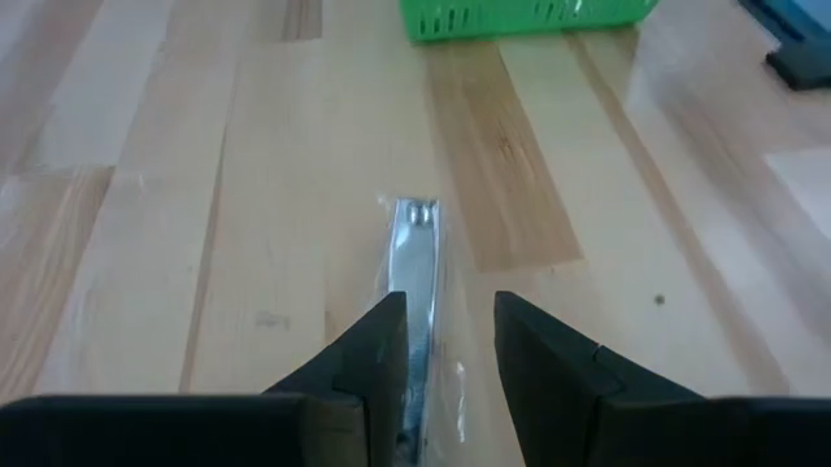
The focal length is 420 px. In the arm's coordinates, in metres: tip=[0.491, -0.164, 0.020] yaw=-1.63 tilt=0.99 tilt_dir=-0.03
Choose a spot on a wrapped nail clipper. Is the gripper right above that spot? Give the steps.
Wrapped nail clipper: pixel (416, 265)
Where the gripper would land: (455, 347)
Gap right in the picture: about -0.011 m
Gap up in the picture: about 0.023 m
Picture right, in the arm's axes = (cos(yaw), sin(yaw)) = (cos(-1.63), sin(-1.63)) = (-0.059, -0.998)
Picture up, in the arm's axes = (-sin(yaw), cos(yaw)) = (0.998, -0.059)
Move = gap right * picture right + gap up * picture up = -0.011 * (-0.059, -0.998) + 0.023 * (0.998, -0.059) = (0.024, 0.010) m
Target = tip + move = (0.491, -0.164) + (0.024, 0.010) = (0.515, -0.154) m
Distance to move = sqrt(0.024^2 + 0.010^2) = 0.026 m
Lined up (within 0.02 m)? 0.026 >= 0.02, so no
